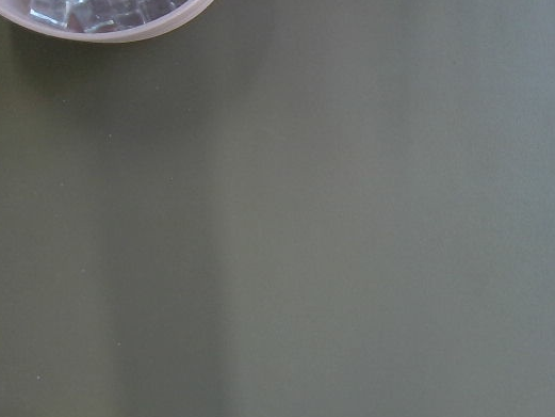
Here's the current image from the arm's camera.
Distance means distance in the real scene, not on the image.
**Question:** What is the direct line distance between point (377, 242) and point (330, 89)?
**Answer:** 12.5 cm

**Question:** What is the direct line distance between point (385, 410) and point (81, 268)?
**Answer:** 26.9 cm

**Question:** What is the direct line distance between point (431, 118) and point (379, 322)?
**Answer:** 16.5 cm

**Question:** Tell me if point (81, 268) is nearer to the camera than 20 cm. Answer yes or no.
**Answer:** No

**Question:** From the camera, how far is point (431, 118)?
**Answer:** 37.6 cm

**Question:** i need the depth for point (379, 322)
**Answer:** 39.1 cm

